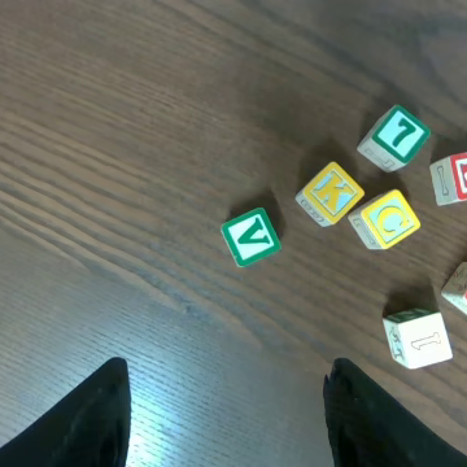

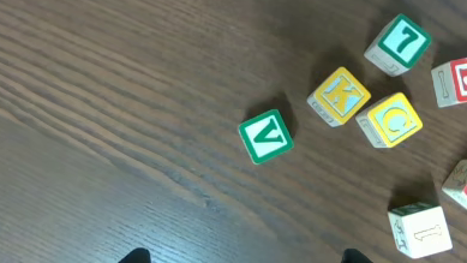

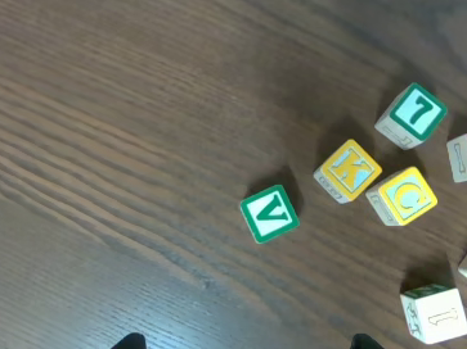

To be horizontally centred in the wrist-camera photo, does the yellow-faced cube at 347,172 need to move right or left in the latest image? left
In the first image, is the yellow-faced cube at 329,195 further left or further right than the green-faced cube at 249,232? right
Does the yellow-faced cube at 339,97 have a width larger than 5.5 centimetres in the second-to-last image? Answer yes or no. No
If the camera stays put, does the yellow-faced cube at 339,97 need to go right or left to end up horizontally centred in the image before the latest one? left
